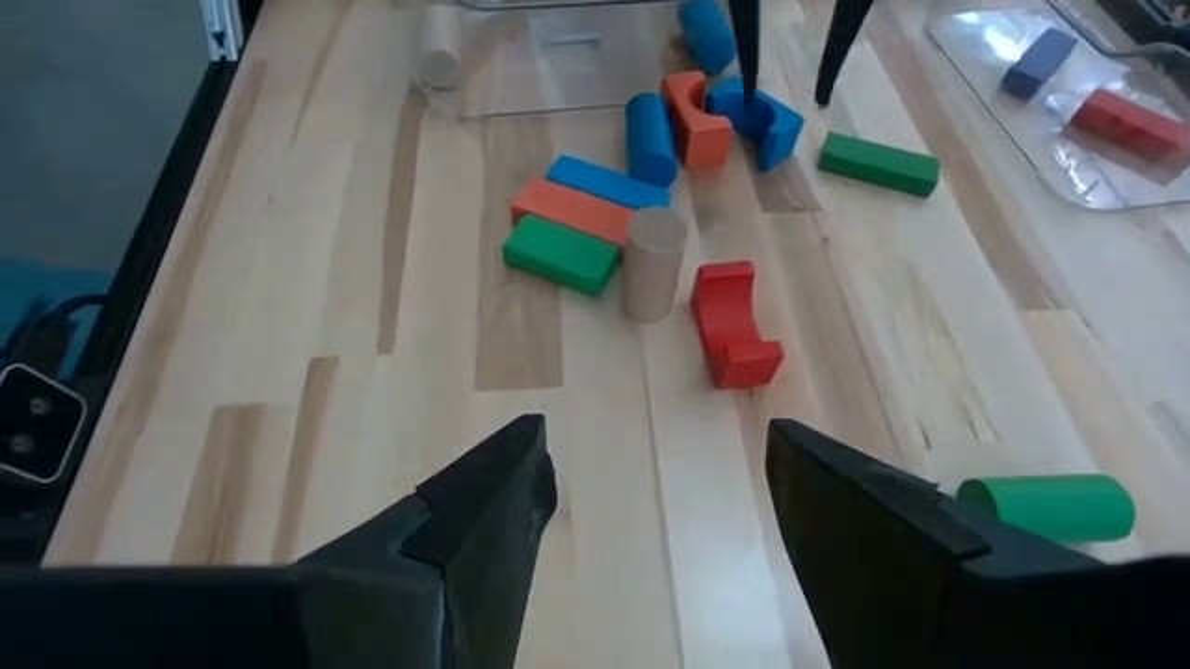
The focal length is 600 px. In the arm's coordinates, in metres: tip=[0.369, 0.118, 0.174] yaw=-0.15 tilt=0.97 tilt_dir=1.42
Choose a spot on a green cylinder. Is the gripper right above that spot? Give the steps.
Green cylinder: at (1075, 510)
Spot straight below the gripper: (632, 623)
Error right in the image ≈ 0.192 m
Error up in the image ≈ 0.040 m
Image right, in the arm's axes = (cos(yaw), sin(yaw)) = (cos(-0.15), sin(-0.15)) = (0.989, -0.149)
Image up, in the arm's axes = (-sin(yaw), cos(yaw)) = (0.149, 0.989)
Move = error right × image right + error up × image up = 0.192 × (0.989, -0.149) + 0.040 × (0.149, 0.989) = (0.196, 0.011) m
New position = tip + move = (0.369, 0.118) + (0.196, 0.011) = (0.565, 0.129) m
Distance to move = √(0.196² + 0.011²) = 0.196 m
Lined up (within 0.02 m)? 0.196 ≥ 0.02, so no
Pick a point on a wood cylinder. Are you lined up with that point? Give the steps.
Wood cylinder: at (655, 249)
Spot straight below the gripper: (632, 623)
Error right in the image ≈ 0.013 m
Error up in the image ≈ 0.153 m
Image right, in the arm's axes = (cos(yaw), sin(yaw)) = (cos(-0.15), sin(-0.15)) = (0.989, -0.149)
Image up, in the arm's axes = (-sin(yaw), cos(yaw)) = (0.149, 0.989)
Move = error right × image right + error up × image up = 0.013 × (0.989, -0.149) + 0.153 × (0.149, 0.989) = (0.036, 0.149) m
New position = tip + move = (0.369, 0.118) + (0.036, 0.149) = (0.405, 0.267) m
Distance to move = √(0.036² + 0.149²) = 0.153 m
Lined up (within 0.02 m)? 0.153 ≥ 0.02, so no
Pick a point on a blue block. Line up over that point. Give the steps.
Blue block: at (588, 177)
Spot straight below the gripper: (632, 623)
Error right in the image ≈ -0.022 m
Error up in the image ≈ 0.252 m
Image right, in the arm's axes = (cos(yaw), sin(yaw)) = (cos(-0.15), sin(-0.15)) = (0.989, -0.149)
Image up, in the arm's axes = (-sin(yaw), cos(yaw)) = (0.149, 0.989)
Move = error right × image right + error up × image up = -0.022 × (0.989, -0.149) + 0.252 × (0.149, 0.989) = (0.016, 0.253) m
New position = tip + move = (0.369, 0.118) + (0.016, 0.253) = (0.385, 0.371) m
Distance to move = √(0.016² + 0.253²) = 0.254 m
Already lined up (within 0.02 m)? 0.254 ≥ 0.02, so no
